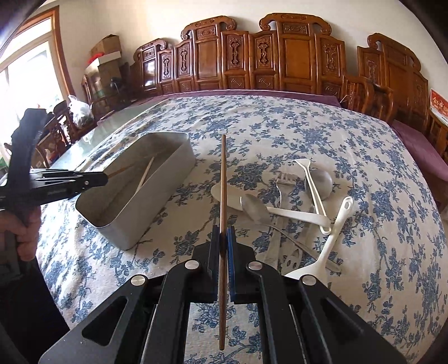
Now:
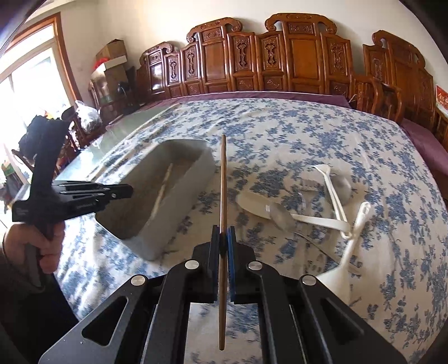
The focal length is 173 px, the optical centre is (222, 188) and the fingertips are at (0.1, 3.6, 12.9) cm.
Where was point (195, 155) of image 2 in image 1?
[175, 148]
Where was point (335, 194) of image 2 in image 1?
[315, 188]
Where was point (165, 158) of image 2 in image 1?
[147, 151]
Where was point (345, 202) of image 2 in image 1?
[326, 197]
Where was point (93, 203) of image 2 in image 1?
[64, 189]
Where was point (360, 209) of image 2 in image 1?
[342, 204]
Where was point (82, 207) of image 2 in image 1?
[54, 194]
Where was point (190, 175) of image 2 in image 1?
[166, 167]
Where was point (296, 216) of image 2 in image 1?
[272, 209]
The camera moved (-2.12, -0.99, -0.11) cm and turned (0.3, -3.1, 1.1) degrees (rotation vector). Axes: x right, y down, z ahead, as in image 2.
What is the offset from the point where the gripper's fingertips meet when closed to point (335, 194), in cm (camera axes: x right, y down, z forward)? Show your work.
Same point in image 1: (315, 188)
Lens distortion: too large to triangulate
Depth ≈ 20.6 cm
Right of the camera ≈ 15.9 cm
Down from the camera ≈ 0.8 cm
Offset = (right, down, depth) − fingertips = (15.9, 0.8, 20.6) − (0.1, 3.6, 12.9) = (15.8, -2.8, 7.7) cm
Would the fingertips close on that exact spot? no
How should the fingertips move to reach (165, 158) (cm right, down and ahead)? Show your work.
Same point in image 1: (147, 151)
Lens distortion: small
Without the rotation = (147, 151) rotated by (-0.3, 3.1, -1.1) degrees = (157, 154)
Shift in x = 157 − 165 = -8 px, too small to triangulate
Depth ≈ 33.9 cm
Right of the camera ≈ -11.9 cm
Down from the camera ≈ -6.4 cm
Offset = (right, down, depth) − fingertips = (-11.9, -6.4, 33.9) − (0.1, 3.6, 12.9) = (-12.0, -10.0, 21.0) cm
Would the fingertips close on that exact spot? no
